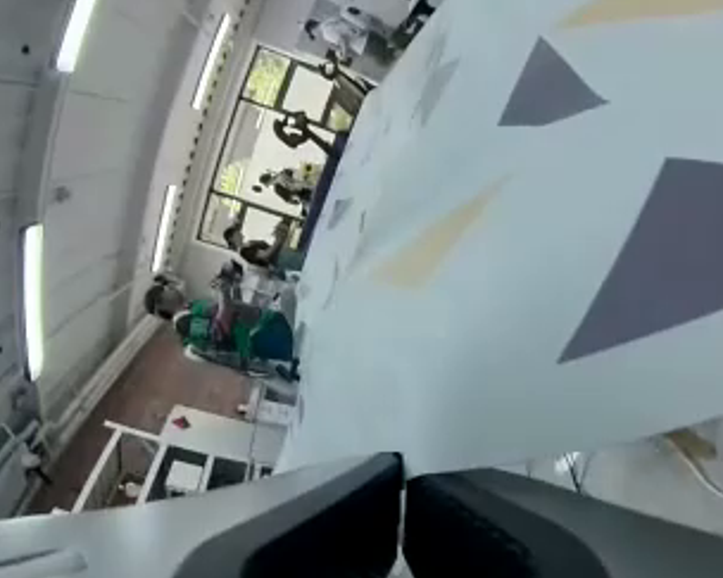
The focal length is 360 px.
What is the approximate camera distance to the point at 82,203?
278.6cm

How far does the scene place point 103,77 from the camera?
2.410 m

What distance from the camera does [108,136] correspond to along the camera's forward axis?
281.4 centimetres

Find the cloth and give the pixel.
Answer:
(674,170)

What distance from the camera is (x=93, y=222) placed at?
120.38 inches

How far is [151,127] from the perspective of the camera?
3.453m
